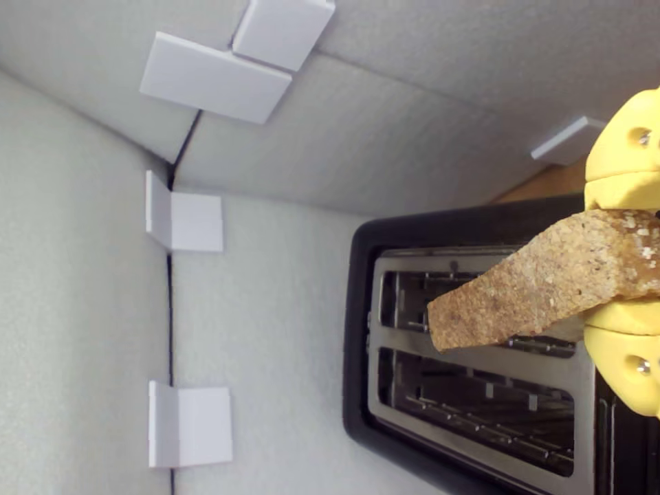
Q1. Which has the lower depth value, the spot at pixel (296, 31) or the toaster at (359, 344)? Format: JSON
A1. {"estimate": "spot at pixel (296, 31)"}

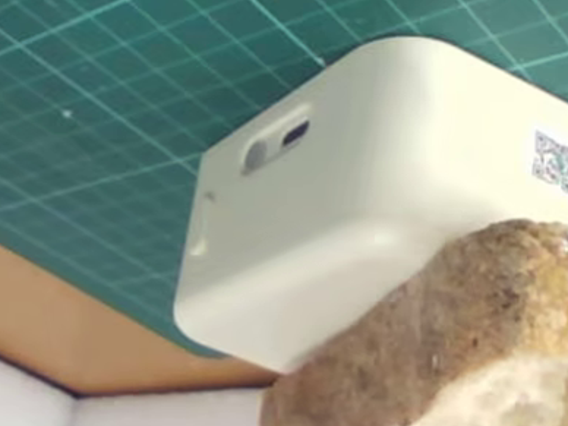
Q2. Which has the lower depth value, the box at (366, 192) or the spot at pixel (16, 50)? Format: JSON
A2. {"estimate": "box at (366, 192)"}

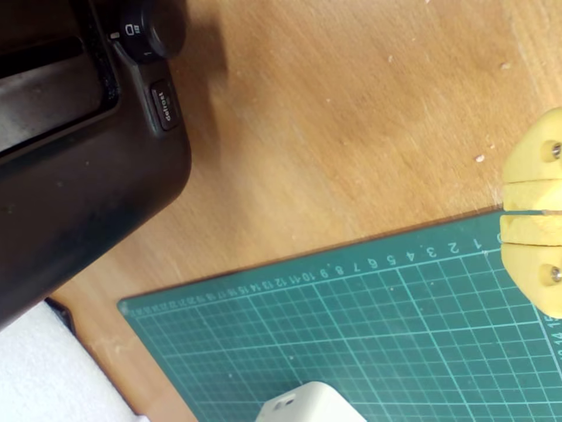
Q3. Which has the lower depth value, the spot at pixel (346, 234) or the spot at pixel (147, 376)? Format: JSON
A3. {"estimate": "spot at pixel (346, 234)"}

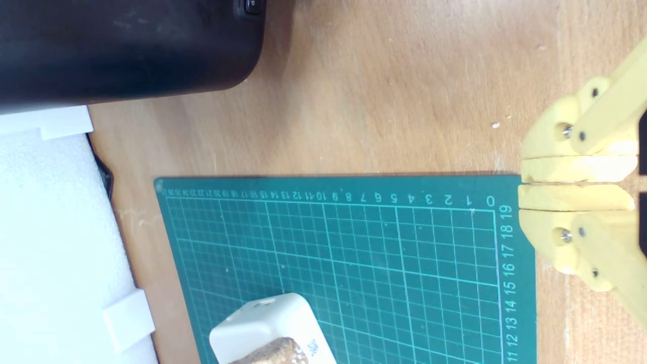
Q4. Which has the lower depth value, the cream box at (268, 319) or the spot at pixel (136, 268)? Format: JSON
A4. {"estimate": "cream box at (268, 319)"}

